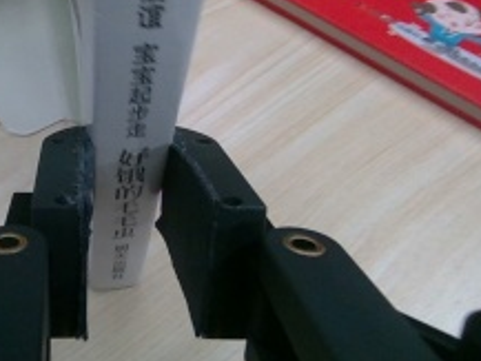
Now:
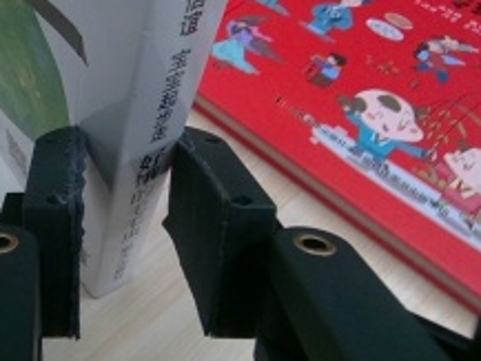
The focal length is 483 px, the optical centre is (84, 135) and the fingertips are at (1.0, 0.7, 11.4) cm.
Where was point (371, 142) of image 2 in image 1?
[442, 34]
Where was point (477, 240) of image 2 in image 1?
out of view
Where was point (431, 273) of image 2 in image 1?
out of view
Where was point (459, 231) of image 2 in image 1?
out of view
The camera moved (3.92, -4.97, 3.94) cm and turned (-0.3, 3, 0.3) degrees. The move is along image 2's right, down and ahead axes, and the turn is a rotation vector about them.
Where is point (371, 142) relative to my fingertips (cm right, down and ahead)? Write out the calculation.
In image 1: (442, 34)
Lens distortion: small
Without the rotation = (442, 34) rotated by (0.3, -3, -0.3) degrees = (404, 33)
Disparity in y = 33 - 142 = -109 px
Pixels from centre = 33 - 135 = -102 px
Depth = (focal length * move down - pixels from centre * move ahead) / disparity = (483 * (-4.97) - (-102) * 3.94) / (-109) = (-2400.51 - (-401.88)) / (-109) = -1998.63 / (-109) = 18.3 cm
Right of the camera = (x - centre x) * depth / focal length = (371 - 84) * 18.3 / 483 = 10.9 cm
Down from the camera = (y - centre y) * depth / focal length = (142 - 135) * 18.3 / 483 = 0.3 cm
Offset = (right, down, depth) - fingertips = (10.9, 0.3, 18.3) - (1.0, 0.7, 11.4) = (9.9, -0.4, 6.9) cm
Is that point where the fingertips would close? no
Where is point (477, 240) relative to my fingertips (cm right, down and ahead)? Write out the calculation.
In image 1: out of view, so can't triangulate
Depth ≈ 15.8 cm
Right of the camera ≈ 13.0 cm
Down from the camera ≈ 3.5 cm
Offset = (right, down, depth) - fingertips = (13.0, 3.5, 15.8) - (1.0, 0.7, 11.4) = (12.0, 2.8, 4.4) cm
Is that point where the fingertips would close? no
